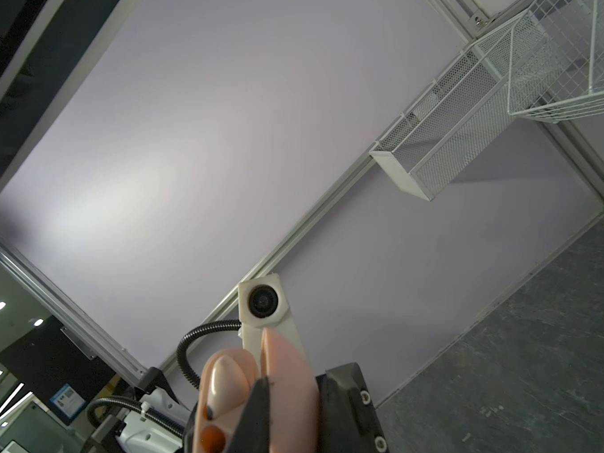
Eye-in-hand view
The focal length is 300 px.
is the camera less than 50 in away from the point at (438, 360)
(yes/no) Yes.
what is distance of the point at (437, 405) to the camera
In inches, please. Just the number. 22.1
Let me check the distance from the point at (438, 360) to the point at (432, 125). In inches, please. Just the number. 17.5
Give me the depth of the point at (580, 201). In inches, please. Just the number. 25.1
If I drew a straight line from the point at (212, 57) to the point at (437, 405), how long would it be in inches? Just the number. 30.1
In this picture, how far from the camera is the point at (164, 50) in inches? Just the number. 23.8
